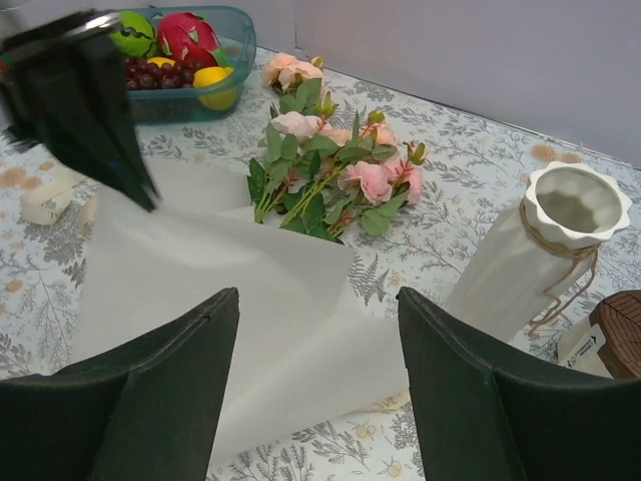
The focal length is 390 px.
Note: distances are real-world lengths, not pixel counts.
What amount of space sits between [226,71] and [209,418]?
2.163 feet

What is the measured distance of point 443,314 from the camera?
113mm

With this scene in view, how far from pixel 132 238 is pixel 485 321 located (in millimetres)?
333

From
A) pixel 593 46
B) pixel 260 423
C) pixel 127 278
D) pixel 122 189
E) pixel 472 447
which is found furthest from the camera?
pixel 593 46

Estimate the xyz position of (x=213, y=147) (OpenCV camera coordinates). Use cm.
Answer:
(-17.6, -16.0, 64.7)

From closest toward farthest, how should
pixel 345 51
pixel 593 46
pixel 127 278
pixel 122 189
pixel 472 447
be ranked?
pixel 472 447, pixel 122 189, pixel 127 278, pixel 593 46, pixel 345 51

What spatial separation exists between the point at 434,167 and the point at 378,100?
177mm

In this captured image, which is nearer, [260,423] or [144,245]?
[144,245]

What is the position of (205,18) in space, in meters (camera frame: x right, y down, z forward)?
(-0.215, -0.423, 0.729)

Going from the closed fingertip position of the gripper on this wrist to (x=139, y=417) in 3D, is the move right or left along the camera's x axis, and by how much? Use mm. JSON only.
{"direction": "left", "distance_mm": 31}

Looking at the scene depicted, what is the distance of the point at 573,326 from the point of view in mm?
431

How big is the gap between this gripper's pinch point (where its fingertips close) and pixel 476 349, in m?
0.072

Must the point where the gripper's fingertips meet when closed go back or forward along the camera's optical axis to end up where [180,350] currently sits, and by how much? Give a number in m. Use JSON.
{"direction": "back", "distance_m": 0.059}

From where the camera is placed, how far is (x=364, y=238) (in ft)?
1.785

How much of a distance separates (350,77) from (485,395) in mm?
747

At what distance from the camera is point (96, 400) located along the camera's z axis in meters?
0.057

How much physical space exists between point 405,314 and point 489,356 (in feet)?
0.182

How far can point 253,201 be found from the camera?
55.0 cm

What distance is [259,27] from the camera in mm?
784

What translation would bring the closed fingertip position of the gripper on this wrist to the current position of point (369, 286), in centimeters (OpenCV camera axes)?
(6.3, 3.4, 35.8)

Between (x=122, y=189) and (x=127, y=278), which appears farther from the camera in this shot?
(x=127, y=278)

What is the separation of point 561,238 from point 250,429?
326 millimetres

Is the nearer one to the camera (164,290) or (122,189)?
(122,189)

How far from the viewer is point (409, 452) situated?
40.7cm

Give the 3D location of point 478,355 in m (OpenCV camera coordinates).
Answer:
(0.033, 0.023, 0.083)

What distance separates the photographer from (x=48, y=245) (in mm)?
558

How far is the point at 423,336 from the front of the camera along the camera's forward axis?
0.371 feet
